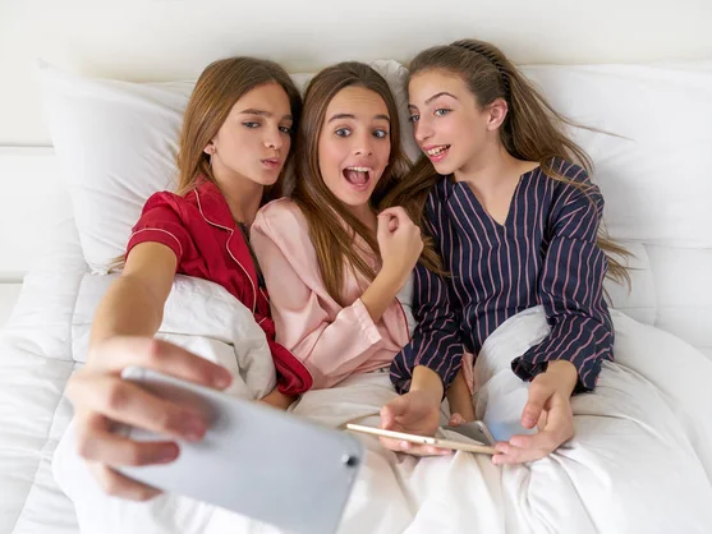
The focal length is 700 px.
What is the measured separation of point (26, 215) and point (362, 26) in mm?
844

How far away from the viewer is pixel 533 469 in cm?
101

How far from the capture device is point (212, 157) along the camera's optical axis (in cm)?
133

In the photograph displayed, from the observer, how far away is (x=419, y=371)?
121 centimetres

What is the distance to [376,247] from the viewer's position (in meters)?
1.33

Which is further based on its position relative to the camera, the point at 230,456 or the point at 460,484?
the point at 460,484

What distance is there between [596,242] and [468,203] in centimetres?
25

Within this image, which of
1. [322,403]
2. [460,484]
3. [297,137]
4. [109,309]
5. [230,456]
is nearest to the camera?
[230,456]

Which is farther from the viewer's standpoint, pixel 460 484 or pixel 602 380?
pixel 602 380

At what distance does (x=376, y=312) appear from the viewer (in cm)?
124

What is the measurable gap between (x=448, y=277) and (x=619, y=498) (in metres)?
0.56

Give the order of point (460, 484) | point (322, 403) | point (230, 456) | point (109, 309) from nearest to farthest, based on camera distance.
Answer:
point (230, 456) → point (109, 309) → point (460, 484) → point (322, 403)

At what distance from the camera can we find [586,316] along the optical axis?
1.22 meters

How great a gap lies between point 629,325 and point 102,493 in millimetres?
964

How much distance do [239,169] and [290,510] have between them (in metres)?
0.79

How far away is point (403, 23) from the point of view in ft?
4.84

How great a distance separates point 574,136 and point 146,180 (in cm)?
87

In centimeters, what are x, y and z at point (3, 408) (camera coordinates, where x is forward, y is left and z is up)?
(116, 58, -23)

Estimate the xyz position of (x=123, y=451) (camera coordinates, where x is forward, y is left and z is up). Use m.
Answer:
(0.58, 0.19, -0.15)

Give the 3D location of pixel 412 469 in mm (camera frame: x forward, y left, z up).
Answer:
(1021, -83, -297)

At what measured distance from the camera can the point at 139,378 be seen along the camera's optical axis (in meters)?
0.57

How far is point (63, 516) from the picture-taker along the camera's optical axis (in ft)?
3.37
